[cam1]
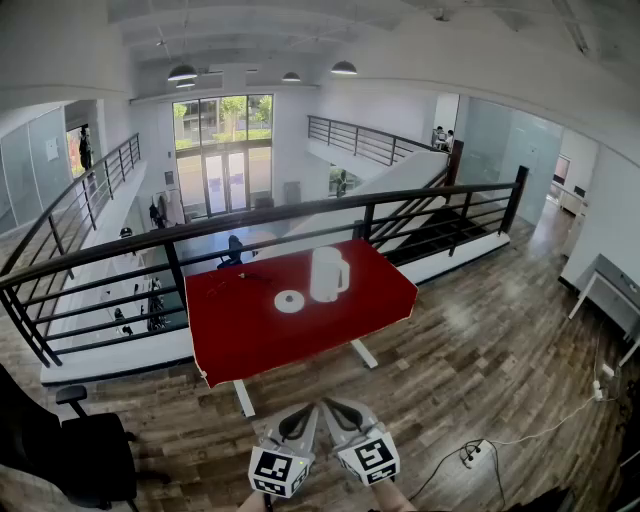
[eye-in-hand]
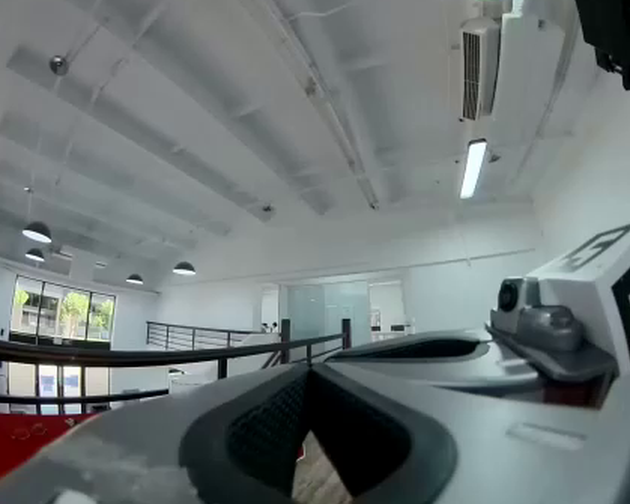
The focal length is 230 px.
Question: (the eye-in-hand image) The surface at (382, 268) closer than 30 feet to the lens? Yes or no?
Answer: Yes.

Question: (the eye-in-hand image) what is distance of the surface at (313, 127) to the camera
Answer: 9.3 feet.

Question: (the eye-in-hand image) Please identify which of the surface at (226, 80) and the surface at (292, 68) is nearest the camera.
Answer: The surface at (292, 68).

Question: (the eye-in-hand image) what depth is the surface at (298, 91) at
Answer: 7.6 feet.

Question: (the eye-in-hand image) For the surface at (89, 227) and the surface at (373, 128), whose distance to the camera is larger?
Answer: The surface at (89, 227).

